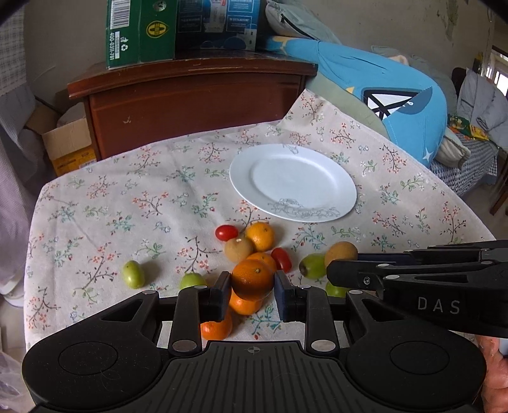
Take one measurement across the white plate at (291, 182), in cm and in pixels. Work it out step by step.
Real span ≈ 20.4 cm
Opposite edges: (229, 167), (356, 198)
Apparent span = √((356 - 229)² + (198 - 167)²) = 131 px
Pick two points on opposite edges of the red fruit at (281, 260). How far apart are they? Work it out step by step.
Real span ≈ 2.9 cm
Opposite edges: (276, 248), (287, 272)
Apparent span = √((287 - 276)² + (272 - 248)²) = 26 px
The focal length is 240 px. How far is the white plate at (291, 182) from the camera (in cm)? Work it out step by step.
Distance = focal length · real span / apparent span = 240 · 20.4 / 131 = 37.4 cm
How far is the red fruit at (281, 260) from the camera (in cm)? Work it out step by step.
Distance = focal length · real span / apparent span = 240 · 2.9 / 26 = 26.8 cm
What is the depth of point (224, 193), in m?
0.340
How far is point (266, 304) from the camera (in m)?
0.223
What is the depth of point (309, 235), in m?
0.294
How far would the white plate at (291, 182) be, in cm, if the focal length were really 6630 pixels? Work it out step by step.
Distance = focal length · real span / apparent span = 6630 · 20.4 / 131 = 1032.5 cm
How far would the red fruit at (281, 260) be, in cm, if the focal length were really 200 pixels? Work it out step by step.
Distance = focal length · real span / apparent span = 200 · 2.9 / 26 = 22.3 cm
